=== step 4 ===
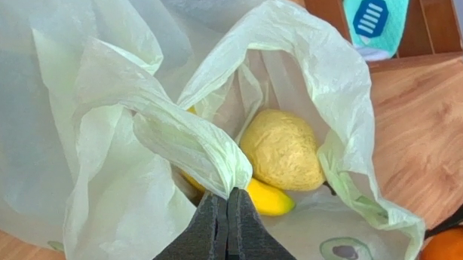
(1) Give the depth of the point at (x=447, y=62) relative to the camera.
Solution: The depth is 76.2 centimeters.
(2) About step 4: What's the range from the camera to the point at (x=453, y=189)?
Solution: I'd say 71.5 centimeters.
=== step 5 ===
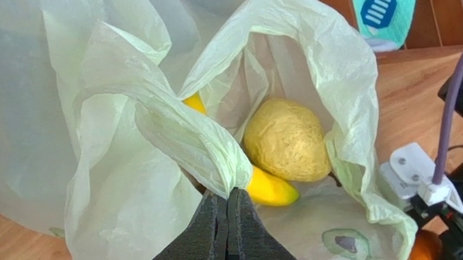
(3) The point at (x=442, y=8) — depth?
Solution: I'd estimate 67.9 centimeters.
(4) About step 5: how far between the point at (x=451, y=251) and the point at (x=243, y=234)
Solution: It's about 39.5 centimeters.
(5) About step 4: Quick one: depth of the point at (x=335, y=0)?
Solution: 55.8 centimeters from the camera.
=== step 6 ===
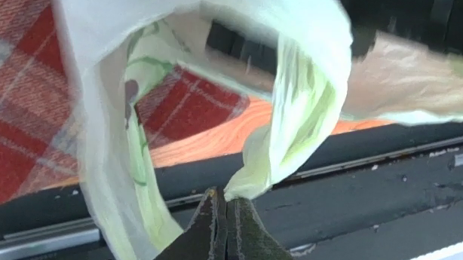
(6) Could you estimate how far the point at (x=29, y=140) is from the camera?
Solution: Its depth is about 30.1 centimeters.
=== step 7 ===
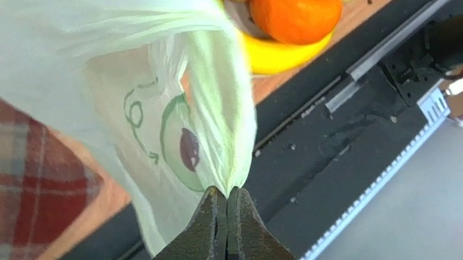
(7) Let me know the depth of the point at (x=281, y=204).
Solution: I'd estimate 49.7 centimeters.
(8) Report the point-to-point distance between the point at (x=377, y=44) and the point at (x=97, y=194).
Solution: About 38.8 centimeters.
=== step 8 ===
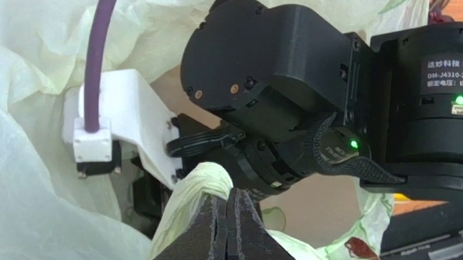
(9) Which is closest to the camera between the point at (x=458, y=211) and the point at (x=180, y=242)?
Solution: The point at (x=180, y=242), it seems.
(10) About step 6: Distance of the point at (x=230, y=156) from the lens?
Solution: Estimated at 39.7 centimeters.
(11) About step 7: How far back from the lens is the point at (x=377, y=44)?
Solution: The depth is 60.2 centimeters.
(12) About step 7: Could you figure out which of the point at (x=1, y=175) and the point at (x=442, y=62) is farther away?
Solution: The point at (x=442, y=62), by depth.
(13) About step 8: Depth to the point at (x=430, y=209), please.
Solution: Depth: 54.8 centimeters.
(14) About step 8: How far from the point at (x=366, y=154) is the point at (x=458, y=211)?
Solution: I'd say 39.0 centimeters.
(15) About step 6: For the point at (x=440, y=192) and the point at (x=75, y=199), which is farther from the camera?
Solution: I think the point at (x=440, y=192).
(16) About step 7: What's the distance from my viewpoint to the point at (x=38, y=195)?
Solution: It's roughly 36.4 centimeters from the lens.
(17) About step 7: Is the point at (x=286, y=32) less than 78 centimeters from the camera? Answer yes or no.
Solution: yes
